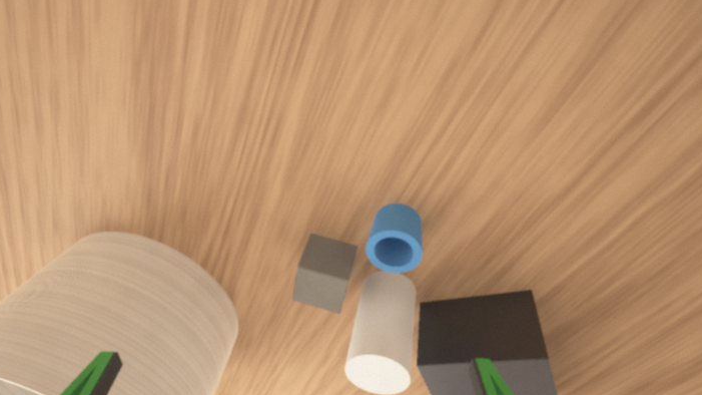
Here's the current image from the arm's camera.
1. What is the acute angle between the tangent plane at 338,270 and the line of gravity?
~0 deg
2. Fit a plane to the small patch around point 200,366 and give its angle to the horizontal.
~87 deg
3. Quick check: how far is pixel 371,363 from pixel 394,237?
~7 centimeters
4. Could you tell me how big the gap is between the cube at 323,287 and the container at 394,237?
~2 centimeters
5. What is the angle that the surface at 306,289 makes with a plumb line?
~90 deg
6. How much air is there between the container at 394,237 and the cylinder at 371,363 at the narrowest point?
~3 centimeters
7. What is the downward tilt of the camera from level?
~54 deg
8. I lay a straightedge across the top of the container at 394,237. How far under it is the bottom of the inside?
~2 centimeters
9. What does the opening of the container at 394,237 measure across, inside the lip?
~2 centimeters
